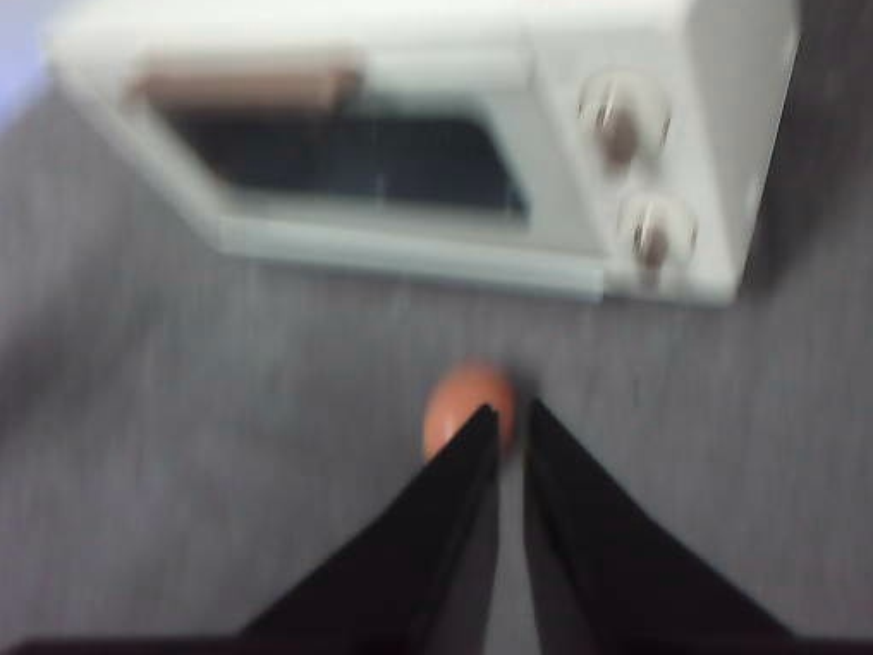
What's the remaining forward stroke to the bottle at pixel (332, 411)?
I can't see the bottle here.
sideways move needed to align with the egg at pixel (457, 403)?
25 millimeters left, more or less.
Find an oven and give the pixel.
(457, 88)
